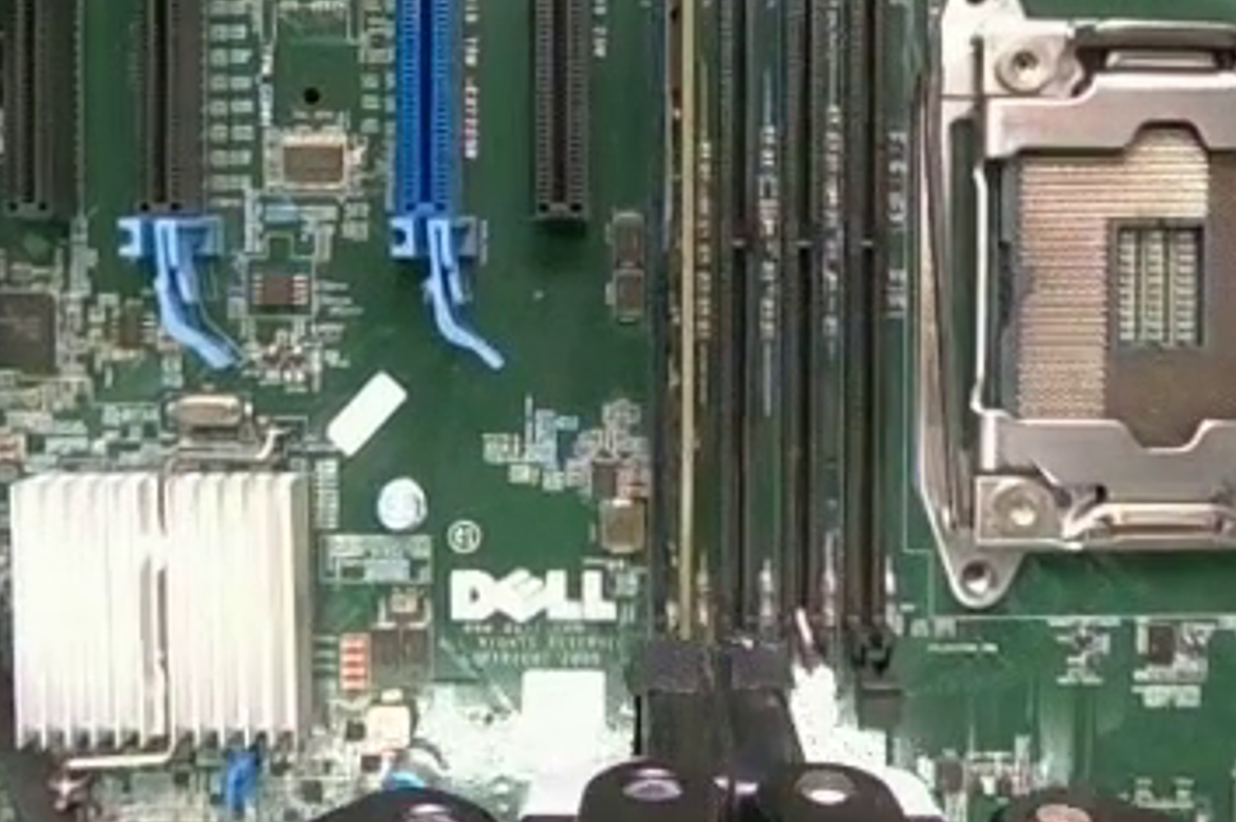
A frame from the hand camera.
A gripper closing on the heatsink @ <162, 599> needs an opening of about 5 cm.
The motherboard is at a depth of 22 cm.
